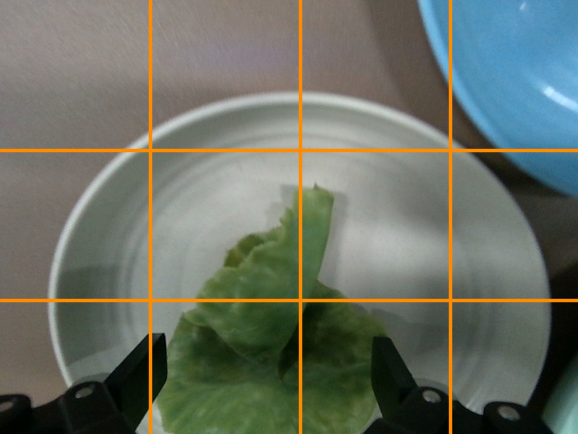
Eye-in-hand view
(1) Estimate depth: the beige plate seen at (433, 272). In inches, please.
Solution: Roughly 5.7in.
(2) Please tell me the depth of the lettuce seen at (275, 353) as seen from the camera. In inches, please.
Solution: Roughly 5.6in.
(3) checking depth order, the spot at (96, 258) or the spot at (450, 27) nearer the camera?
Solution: The spot at (450, 27).
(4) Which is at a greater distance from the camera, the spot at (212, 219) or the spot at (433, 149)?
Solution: The spot at (212, 219).
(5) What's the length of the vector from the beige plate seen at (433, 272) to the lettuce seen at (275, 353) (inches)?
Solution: Roughly 2.9in.
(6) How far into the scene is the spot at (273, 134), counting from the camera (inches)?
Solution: Roughly 4.9in.
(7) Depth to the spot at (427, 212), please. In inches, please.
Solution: Roughly 5.2in.
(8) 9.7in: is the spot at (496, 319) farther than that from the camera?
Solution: No.
